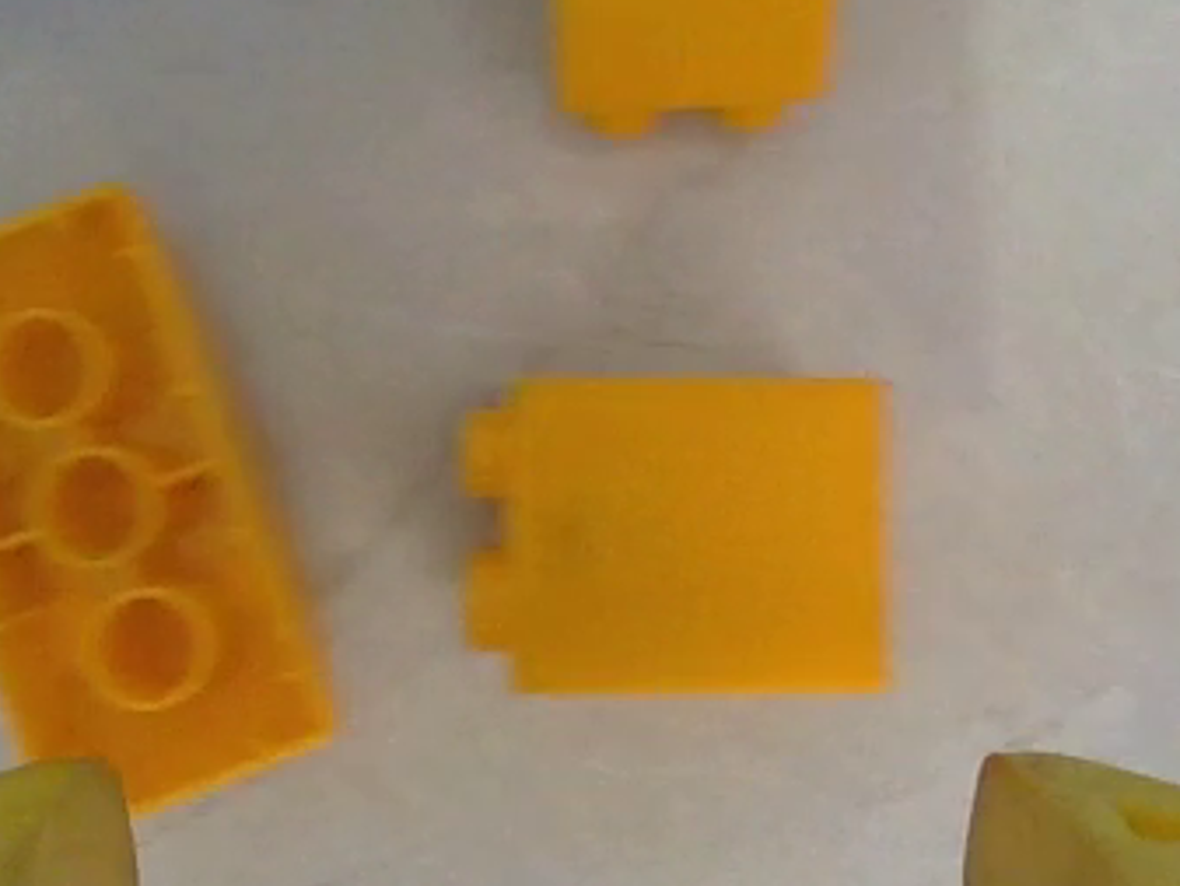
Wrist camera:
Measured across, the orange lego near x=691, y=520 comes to 38mm.
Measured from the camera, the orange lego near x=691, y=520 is 138mm away.
